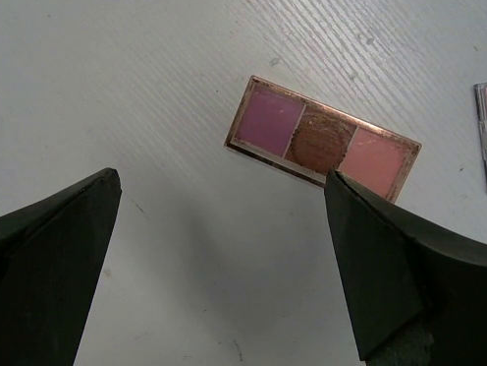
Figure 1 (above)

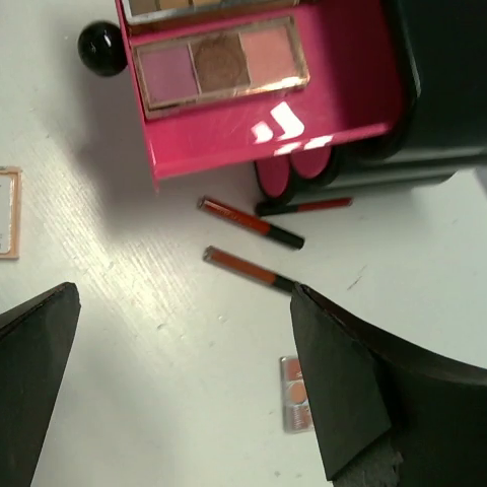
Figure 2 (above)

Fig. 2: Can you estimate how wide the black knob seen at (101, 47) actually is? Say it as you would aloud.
twenty-six millimetres

